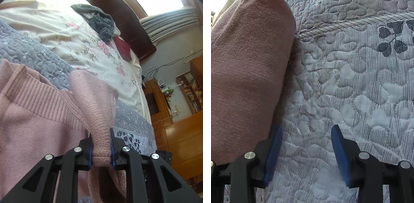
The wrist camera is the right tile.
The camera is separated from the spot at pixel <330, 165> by 15 cm.
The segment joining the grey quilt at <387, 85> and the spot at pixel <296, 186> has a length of 17 cm.
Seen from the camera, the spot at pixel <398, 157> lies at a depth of 11 cm.
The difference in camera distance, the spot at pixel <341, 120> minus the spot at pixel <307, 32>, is -8 cm.
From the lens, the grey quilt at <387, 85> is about 14 cm away.
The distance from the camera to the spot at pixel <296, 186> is 16 cm.
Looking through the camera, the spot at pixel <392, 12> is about 15 cm away.
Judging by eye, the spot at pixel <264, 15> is 17 cm from the camera.
